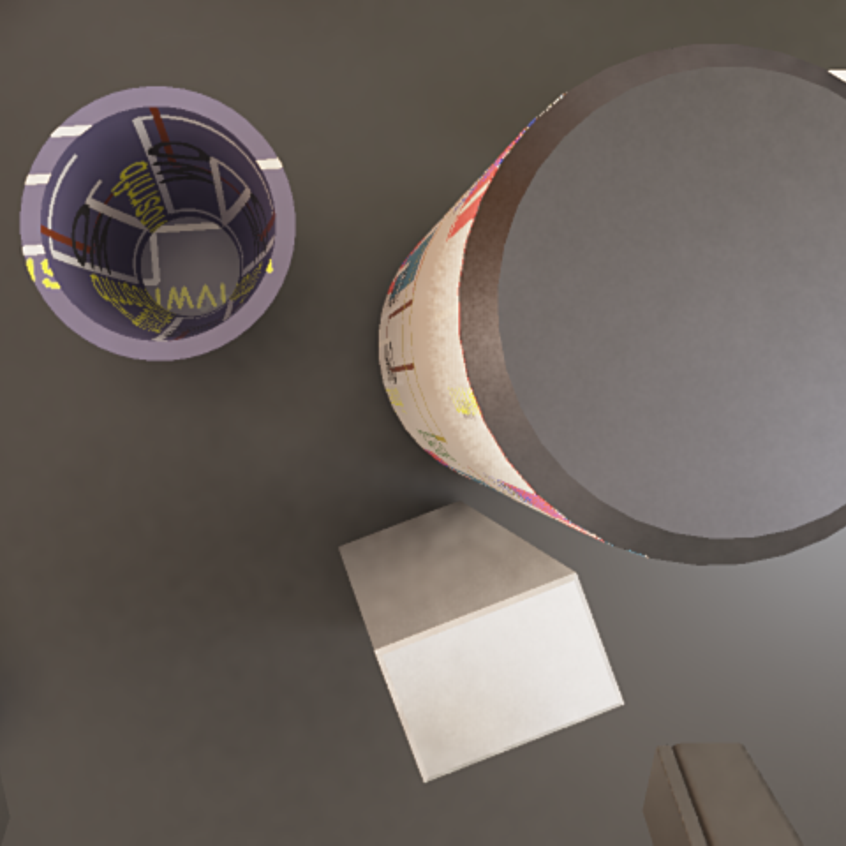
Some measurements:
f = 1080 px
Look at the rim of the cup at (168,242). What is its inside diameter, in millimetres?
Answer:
40
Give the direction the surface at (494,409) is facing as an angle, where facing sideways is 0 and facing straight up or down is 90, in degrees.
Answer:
45
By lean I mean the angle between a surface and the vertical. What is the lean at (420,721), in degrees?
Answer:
90
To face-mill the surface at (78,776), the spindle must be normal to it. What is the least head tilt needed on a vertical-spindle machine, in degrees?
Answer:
0
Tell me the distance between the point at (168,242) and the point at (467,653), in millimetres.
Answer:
132
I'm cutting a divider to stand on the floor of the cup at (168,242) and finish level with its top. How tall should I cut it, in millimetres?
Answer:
63
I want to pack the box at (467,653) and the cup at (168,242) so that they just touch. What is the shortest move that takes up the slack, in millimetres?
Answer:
50
